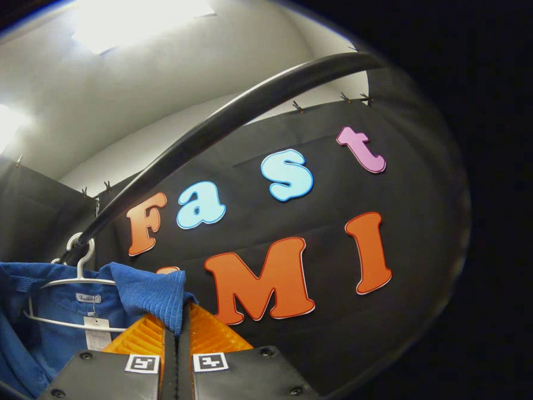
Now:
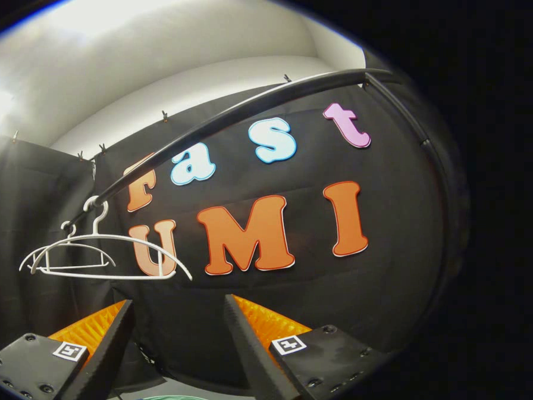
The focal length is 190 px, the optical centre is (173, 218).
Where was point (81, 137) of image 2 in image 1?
[88, 174]
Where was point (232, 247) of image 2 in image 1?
[244, 296]
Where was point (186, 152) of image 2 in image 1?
[193, 192]
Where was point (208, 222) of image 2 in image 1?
[217, 270]
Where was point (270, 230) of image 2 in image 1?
[288, 276]
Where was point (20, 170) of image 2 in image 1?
[20, 198]
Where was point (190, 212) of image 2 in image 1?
[197, 259]
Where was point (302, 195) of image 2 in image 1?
[322, 234]
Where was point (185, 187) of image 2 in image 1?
[192, 232]
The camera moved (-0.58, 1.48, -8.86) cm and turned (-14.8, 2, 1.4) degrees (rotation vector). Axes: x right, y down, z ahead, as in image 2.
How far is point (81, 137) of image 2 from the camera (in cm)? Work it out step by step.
In image 1: (88, 174)
Lens distortion: too large to triangulate
Depth by eye ≈ 222.3 cm
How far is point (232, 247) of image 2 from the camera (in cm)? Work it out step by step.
In image 1: (244, 296)
Lens distortion: too large to triangulate
Depth by eye ≈ 74.7 cm
